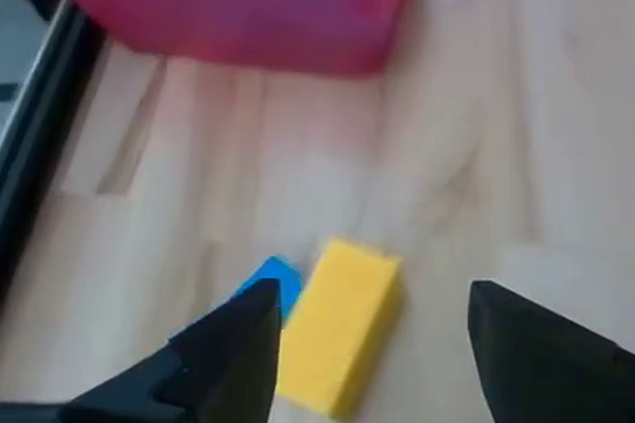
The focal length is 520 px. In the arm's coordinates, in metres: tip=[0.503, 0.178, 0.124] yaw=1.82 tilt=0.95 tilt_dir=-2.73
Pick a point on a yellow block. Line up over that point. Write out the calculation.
Yellow block: pixel (341, 325)
Spot straight below the gripper: (421, 415)
Error right in the picture ≈ -0.023 m
Error up in the picture ≈ 0.026 m
Picture right, in the arm's axes = (cos(yaw), sin(yaw)) = (cos(1.82), sin(1.82)) = (-0.247, 0.969)
Picture up, in the arm's axes = (-sin(yaw), cos(yaw)) = (-0.969, -0.247)
Move = error right × picture right + error up × picture up = -0.023 × (-0.247, 0.969) + 0.026 × (-0.969, -0.247) = (-0.020, -0.029) m
Target = tip + move = (0.503, 0.178) + (-0.020, -0.029) = (0.483, 0.149) m
Length of the move = √((-0.020)² + (-0.029)²) = 0.035 m
Already lined up (within 0.02 m)? 0.035 ≥ 0.02, so no
